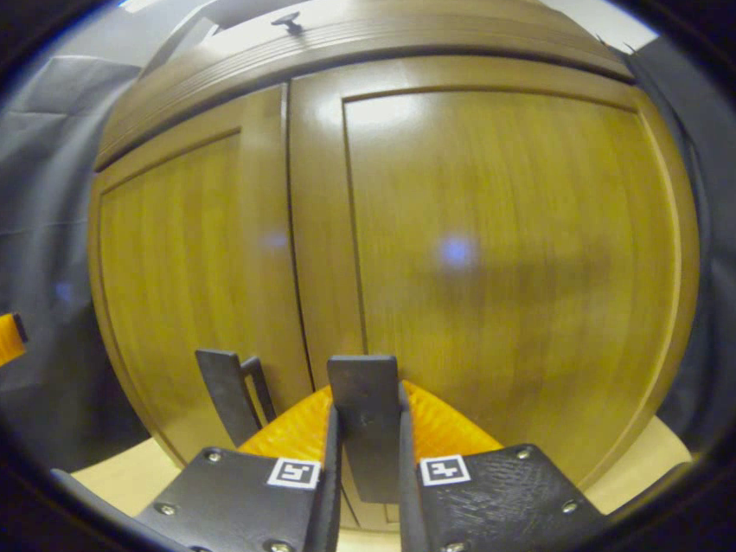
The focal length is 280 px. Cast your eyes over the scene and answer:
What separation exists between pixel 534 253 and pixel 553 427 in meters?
0.15

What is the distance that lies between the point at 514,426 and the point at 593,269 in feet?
0.43

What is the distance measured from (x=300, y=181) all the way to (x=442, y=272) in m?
0.10

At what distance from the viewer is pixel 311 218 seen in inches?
5.84

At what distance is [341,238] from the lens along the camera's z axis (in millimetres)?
147

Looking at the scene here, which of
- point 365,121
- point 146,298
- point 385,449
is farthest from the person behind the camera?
point 146,298

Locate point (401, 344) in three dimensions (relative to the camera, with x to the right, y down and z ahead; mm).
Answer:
(19, 44, 150)

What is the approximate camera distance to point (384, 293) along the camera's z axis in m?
0.15

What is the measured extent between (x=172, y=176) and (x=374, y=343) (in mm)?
208

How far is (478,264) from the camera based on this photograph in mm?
140

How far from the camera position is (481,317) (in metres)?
0.14

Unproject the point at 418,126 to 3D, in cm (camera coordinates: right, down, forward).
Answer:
(2.8, -9.3, 13.1)

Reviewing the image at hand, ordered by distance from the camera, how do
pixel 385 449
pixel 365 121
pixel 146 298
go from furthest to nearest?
pixel 146 298, pixel 365 121, pixel 385 449

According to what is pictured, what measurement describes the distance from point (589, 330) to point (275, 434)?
0.614 ft

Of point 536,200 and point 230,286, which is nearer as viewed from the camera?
point 536,200

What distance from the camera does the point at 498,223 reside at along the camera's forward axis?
0.14 m

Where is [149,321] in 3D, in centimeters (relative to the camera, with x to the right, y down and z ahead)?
(-19.2, 4.6, 18.6)

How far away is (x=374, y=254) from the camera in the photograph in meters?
0.15

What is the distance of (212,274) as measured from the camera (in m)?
0.17

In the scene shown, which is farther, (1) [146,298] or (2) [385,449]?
(1) [146,298]

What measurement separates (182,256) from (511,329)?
227 mm

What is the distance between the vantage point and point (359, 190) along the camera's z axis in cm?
14.4

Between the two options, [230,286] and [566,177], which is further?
[230,286]
